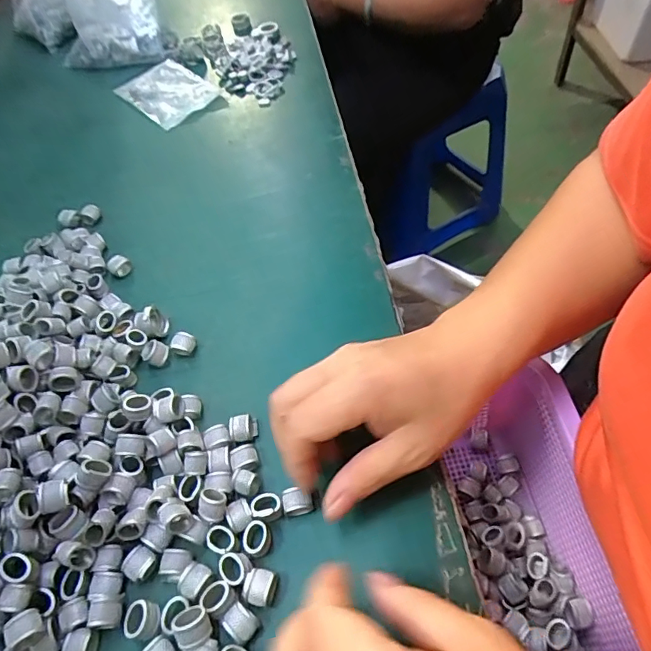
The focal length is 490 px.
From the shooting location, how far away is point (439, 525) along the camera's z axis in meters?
0.261

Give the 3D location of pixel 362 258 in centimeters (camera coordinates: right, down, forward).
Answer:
(2.9, -5.2, 37.6)

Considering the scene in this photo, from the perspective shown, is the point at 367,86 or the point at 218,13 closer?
the point at 218,13

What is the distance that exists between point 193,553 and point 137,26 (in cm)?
62.6

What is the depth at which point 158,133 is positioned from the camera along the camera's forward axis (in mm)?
519

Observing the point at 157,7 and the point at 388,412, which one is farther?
the point at 157,7

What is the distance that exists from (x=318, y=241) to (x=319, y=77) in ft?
0.772

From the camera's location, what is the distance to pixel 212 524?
264 mm

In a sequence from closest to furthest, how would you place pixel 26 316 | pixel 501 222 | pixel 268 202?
pixel 26 316 → pixel 268 202 → pixel 501 222

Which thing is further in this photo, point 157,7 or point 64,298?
point 157,7

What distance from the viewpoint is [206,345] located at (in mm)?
353

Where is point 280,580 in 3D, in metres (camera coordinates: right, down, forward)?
(-0.024, 0.133, 0.253)

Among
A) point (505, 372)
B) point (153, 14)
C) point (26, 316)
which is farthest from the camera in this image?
point (153, 14)

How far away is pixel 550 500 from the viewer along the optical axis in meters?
0.342

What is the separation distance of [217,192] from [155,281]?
10.6 centimetres

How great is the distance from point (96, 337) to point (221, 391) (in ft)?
0.319

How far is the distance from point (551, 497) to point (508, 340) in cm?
15.1

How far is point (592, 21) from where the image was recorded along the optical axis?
1.411 metres

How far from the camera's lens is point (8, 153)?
0.526m

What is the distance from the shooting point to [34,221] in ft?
1.511

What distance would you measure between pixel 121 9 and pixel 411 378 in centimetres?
65.2

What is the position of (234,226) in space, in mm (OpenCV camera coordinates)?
(-78, -85, 418)

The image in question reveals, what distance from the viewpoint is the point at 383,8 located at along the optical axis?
2.325 ft
